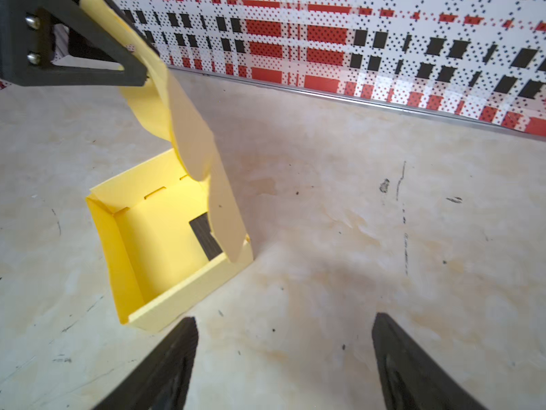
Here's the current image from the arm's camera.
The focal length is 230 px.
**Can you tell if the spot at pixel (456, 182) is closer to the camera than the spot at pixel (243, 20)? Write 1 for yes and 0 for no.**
1

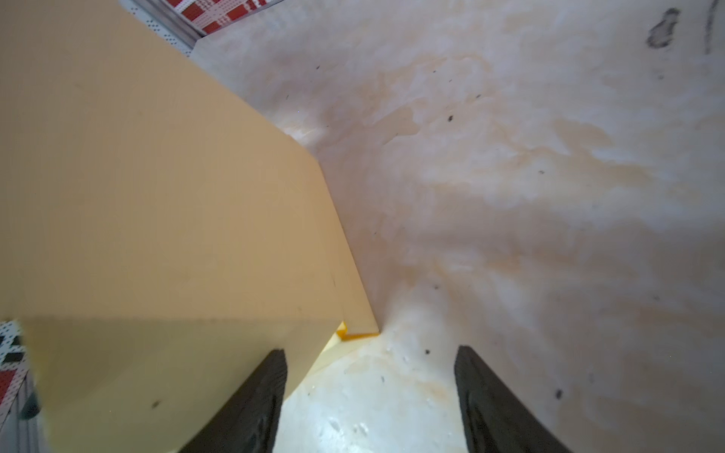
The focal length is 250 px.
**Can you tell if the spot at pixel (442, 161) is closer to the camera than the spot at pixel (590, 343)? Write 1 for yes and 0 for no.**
0

